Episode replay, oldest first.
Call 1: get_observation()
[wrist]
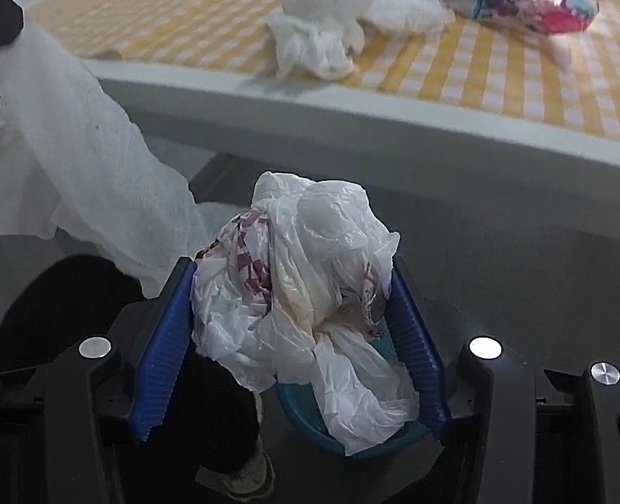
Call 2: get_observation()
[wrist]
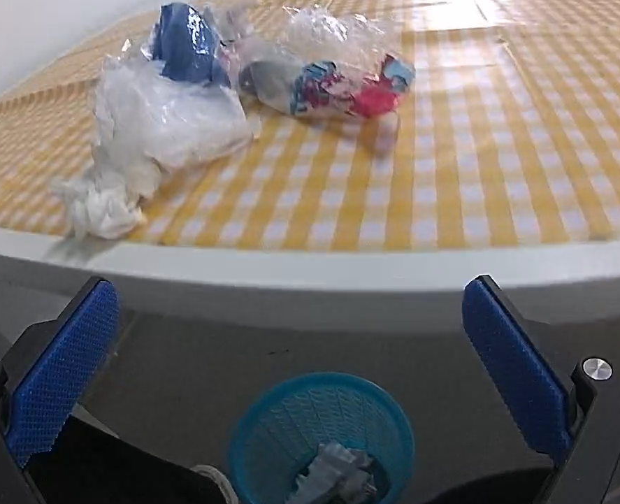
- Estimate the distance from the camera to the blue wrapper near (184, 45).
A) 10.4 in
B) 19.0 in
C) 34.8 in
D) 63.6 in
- A
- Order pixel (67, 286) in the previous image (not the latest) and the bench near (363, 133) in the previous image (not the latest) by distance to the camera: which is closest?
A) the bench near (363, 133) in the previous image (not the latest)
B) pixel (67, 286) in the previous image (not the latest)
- A
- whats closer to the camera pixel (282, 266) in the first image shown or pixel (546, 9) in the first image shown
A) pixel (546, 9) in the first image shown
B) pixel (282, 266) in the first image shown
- B
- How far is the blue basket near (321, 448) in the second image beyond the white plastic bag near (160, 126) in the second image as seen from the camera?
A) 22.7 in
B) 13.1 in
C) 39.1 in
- A
